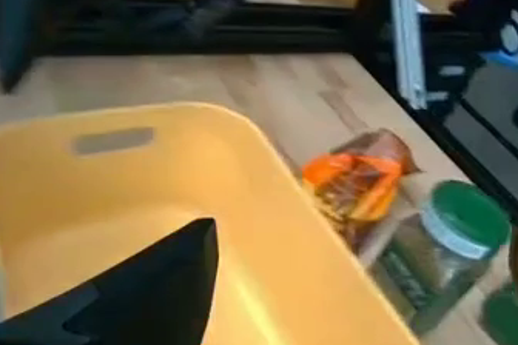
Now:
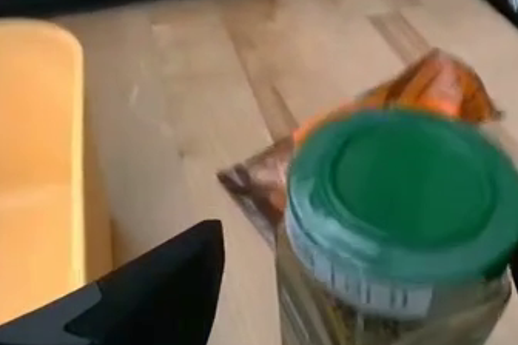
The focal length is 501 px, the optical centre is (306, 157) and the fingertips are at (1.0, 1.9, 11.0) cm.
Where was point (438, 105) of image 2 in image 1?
[391, 163]
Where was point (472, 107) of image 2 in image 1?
[405, 165]
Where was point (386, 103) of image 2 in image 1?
[357, 158]
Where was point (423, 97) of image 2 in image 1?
[381, 157]
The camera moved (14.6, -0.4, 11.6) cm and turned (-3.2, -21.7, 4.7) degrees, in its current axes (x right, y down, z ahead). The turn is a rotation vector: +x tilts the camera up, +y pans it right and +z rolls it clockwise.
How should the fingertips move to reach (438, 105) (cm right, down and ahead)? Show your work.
Same point in image 1: (391, 163)
Lens distortion: small
Corrected for the turn = (391, 163) rotated by (3.2, 21.7, -4.7) degrees = (610, 117)
Shift in x = 610 - 438 = 172 px
Pixels from centre = 610 - 306 = 304 px
Depth = (focal length · move right - pixels from centre · move ahead) / shift = (501 · 14.6 - 304 · 11.6) / 172 = (7314.6 - 3526.4) / 172 = 3788.2 / 172 = 22.0 cm
Right of the camera = (x - centre x) · depth / focal length = (438 - 306) · 22.0 / 501 = 5.8 cm
Down from the camera = (y - centre y) · depth / focal length = (105 - 157) · 22.0 / 501 = -2.3 cm
From the fingertips = (right, down, depth) - fingertips = (5.8, -2.3, 22.0) - (1.0, 1.9, 11.0) = (4.8, -4.2, 11.0) cm
Between the fingers? no
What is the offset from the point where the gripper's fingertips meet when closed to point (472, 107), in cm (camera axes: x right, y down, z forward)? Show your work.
Same point in image 1: (405, 165)
Lens distortion: small
Corrected for the turn = (405, 165) rotated by (3.2, 21.7, -4.7) degrees = (629, 117)
Shift in x = 629 - 472 = 157 px
Pixels from centre = 629 - 306 = 323 px
Depth = (focal length · move right - pixels from centre · move ahead) / shift = (501 · 14.6 - 323 · 11.6) / 157 = (7314.6 - 3746.8) / 157 = 3567.8 / 157 = 22.7 cm
Right of the camera = (x - centre x) · depth / focal length = (472 - 306) · 22.7 / 501 = 7.5 cm
Down from the camera = (y - centre y) · depth / focal length = (107 - 157) · 22.7 / 501 = -2.3 cm
From the fingertips = (right, down, depth) - fingertips = (7.5, -2.3, 22.7) - (1.0, 1.9, 11.0) = (6.5, -4.2, 11.7) cm
Between the fingers? no
